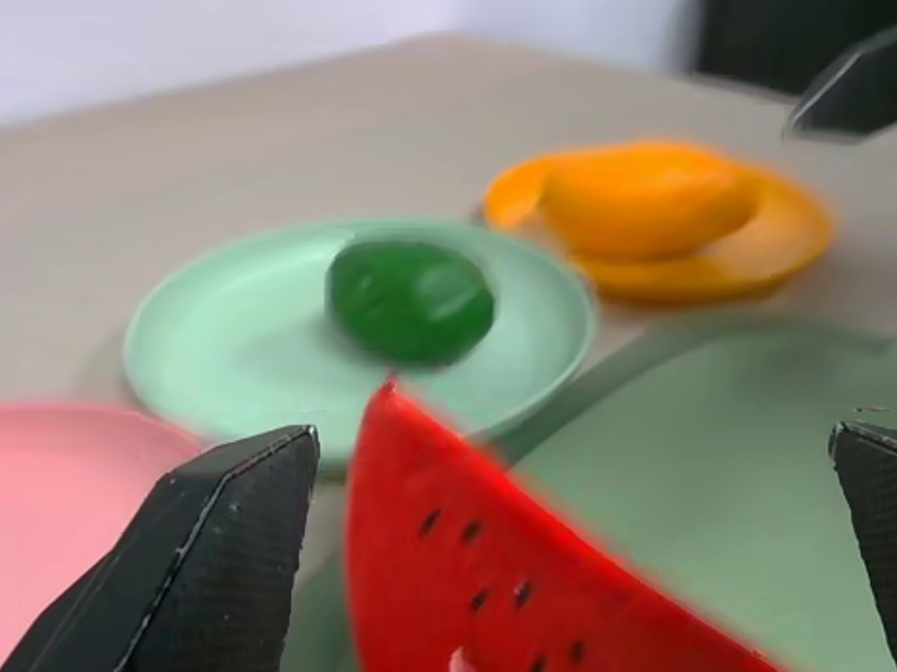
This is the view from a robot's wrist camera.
To get to the spot where the yellow plate at [790, 232] is, the yellow fruit at [643, 200] should go, by the camera's axes, 89 mm right, 8 mm down and 42 mm forward.
the on-screen vertical direction for getting the yellow fruit at [643, 200] to the green fruit at [413, 303] is down
The side of the image the yellow plate at [790, 232] must move toward to reach the green fruit at [413, 303] is the left.
